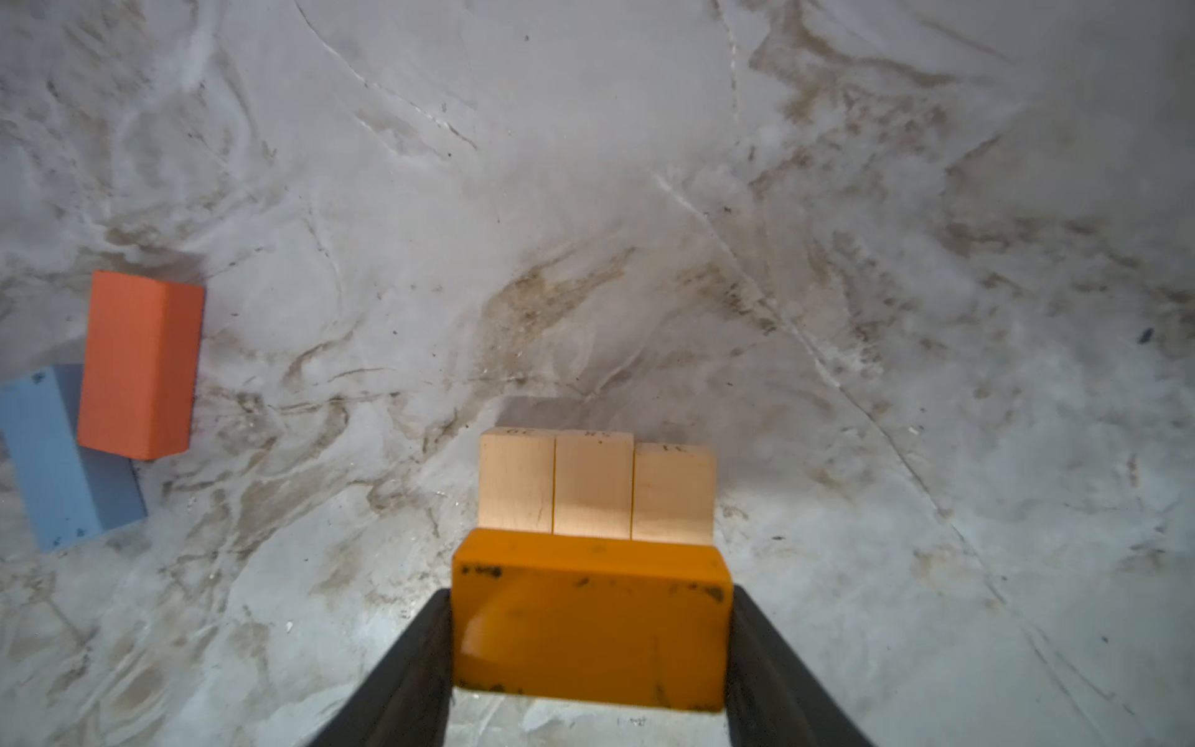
From the camera's view, the orange block at (147, 315) is on which side of the yellow-orange block at (582, 618): left or right? -> Left
If the yellow-orange block at (582, 618) started tipping sideways toward the orange block at (147, 315), which side of the yellow-orange block at (582, 618), right or left as the camera sees it, would need a brace? -> Left
If two balls were rolled at equal speed straight from the camera, one to the orange block at (147, 315) and one to the yellow-orange block at (582, 618), which object would be hit later, the orange block at (147, 315) or the yellow-orange block at (582, 618)? -> The orange block
If the orange block at (147, 315) were moved to exactly where the yellow-orange block at (582, 618) is, would it look smaller in the photo? -> No
